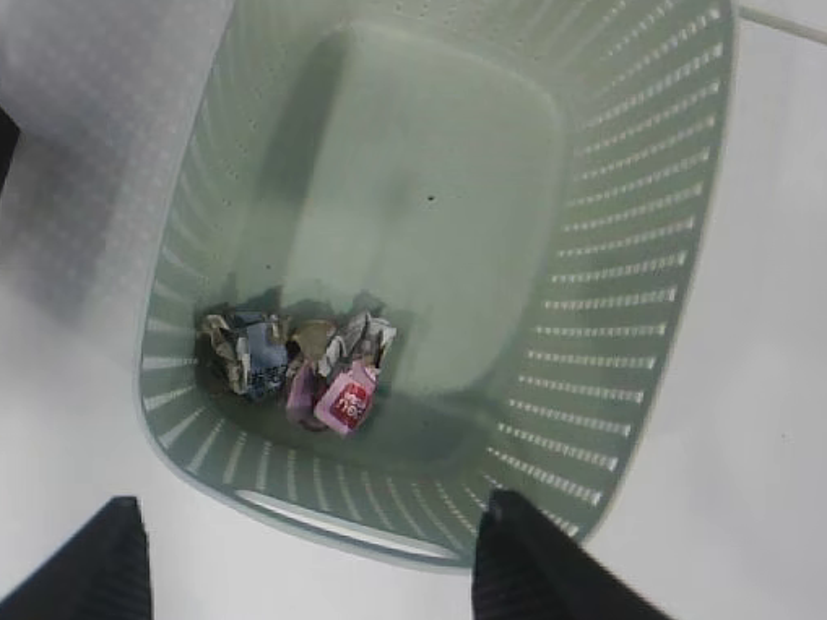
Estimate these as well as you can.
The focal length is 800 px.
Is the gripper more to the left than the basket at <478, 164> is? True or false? True
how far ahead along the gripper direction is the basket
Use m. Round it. 0.23
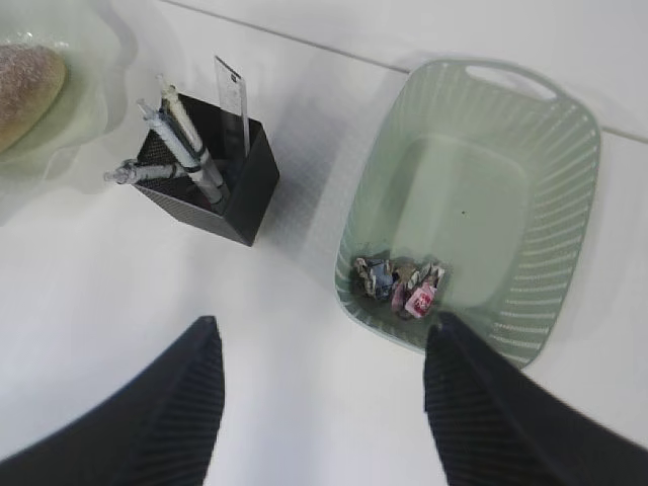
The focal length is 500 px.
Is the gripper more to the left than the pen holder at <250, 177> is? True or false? False
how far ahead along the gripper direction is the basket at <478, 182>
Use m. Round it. 0.31
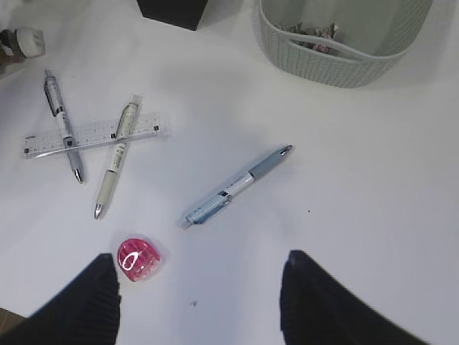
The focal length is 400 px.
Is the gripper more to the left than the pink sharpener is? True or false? False
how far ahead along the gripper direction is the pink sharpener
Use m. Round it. 0.24
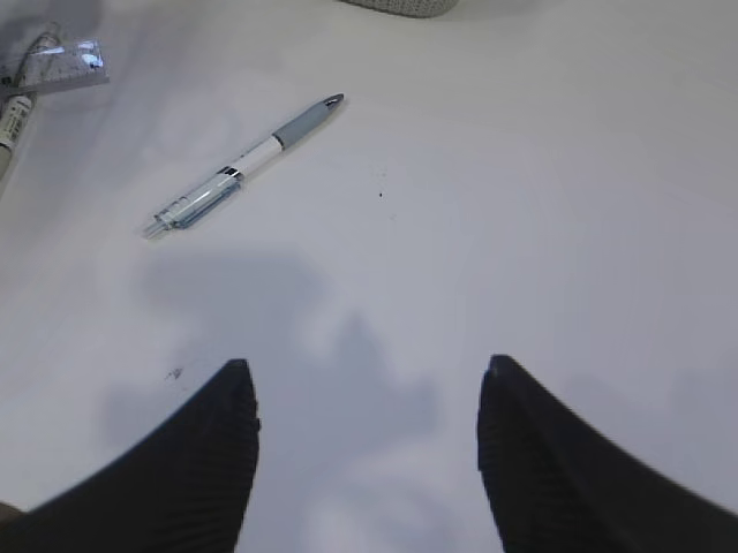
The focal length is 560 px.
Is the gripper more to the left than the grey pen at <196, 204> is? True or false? False
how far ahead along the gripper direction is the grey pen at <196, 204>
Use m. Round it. 0.20
